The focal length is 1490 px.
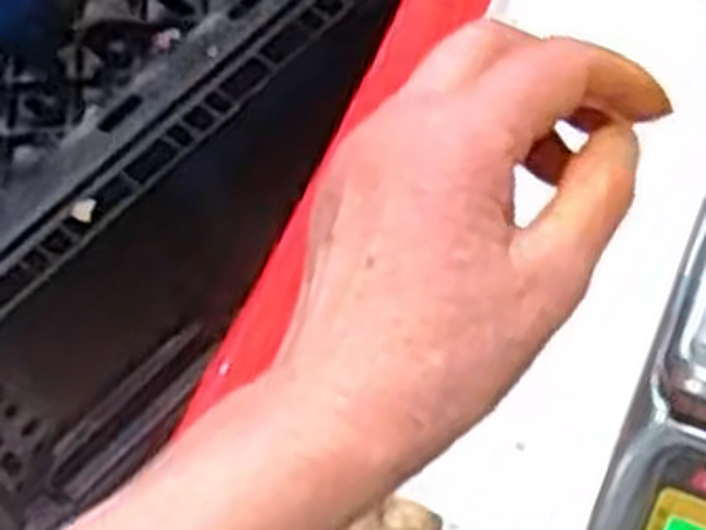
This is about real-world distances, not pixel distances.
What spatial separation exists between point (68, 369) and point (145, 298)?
49 mm

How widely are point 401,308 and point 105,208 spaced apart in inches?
12.16

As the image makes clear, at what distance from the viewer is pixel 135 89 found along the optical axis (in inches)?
25.75

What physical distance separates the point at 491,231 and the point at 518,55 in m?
0.051

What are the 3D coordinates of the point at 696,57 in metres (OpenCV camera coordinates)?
(0.144, -0.087, 0.614)

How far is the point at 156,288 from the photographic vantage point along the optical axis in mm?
711

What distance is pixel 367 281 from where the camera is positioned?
0.356 meters

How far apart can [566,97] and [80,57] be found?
0.344 m

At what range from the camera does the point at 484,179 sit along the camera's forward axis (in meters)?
0.354

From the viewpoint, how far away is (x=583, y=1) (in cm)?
63.3

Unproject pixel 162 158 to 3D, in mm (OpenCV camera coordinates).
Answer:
(-81, -46, 646)

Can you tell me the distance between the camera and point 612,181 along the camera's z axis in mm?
374

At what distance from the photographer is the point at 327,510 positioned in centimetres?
33.6

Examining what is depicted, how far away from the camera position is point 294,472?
0.330 m

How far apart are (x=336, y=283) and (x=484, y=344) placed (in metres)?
0.039

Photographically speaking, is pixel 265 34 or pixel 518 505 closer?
pixel 518 505

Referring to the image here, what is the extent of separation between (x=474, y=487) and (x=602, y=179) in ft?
0.635

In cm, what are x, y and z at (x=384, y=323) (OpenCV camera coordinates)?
(0.7, 1.4, 35.2)

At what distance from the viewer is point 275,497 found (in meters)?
0.326
